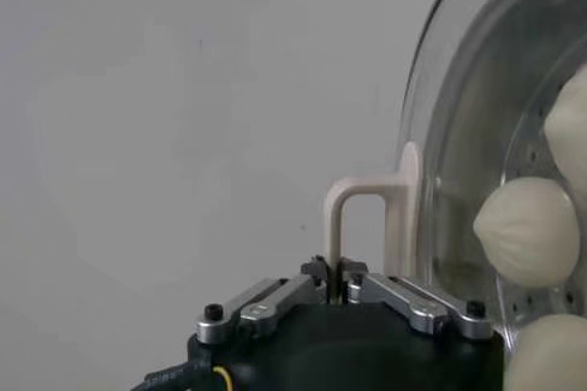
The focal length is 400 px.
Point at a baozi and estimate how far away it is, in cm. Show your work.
Position in the image: (527, 231)
Opposite edges: (507, 183), (556, 285)
Apparent span = sqrt((556 - 507)^2 + (285 - 183)^2) = 113 px
Actual span ≈ 7.1 cm
Distance = focal length * actual span / apparent span = 400 * 7.1 / 113 = 25.1 cm
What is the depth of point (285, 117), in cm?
50.2
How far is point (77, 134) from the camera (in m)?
0.505
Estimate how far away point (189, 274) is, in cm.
52.5
